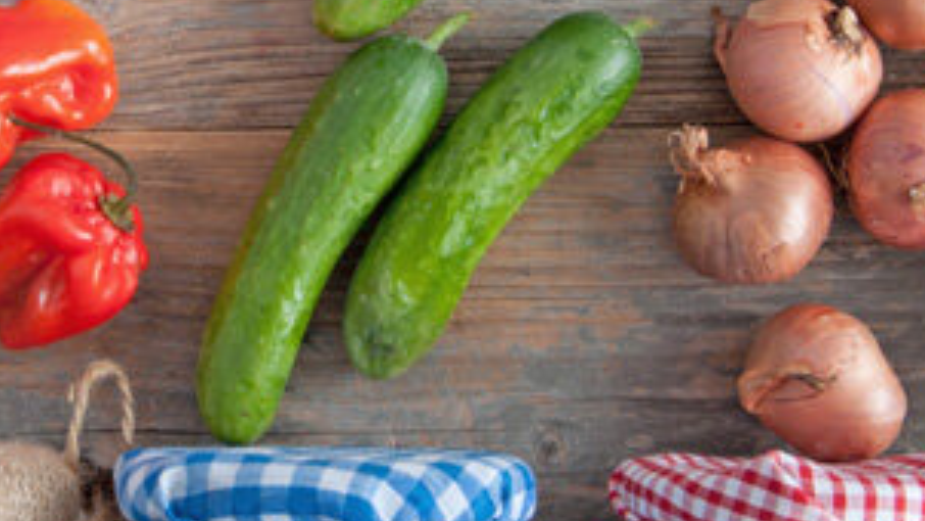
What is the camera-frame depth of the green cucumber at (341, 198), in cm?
75.8
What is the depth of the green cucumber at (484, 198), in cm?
76.0
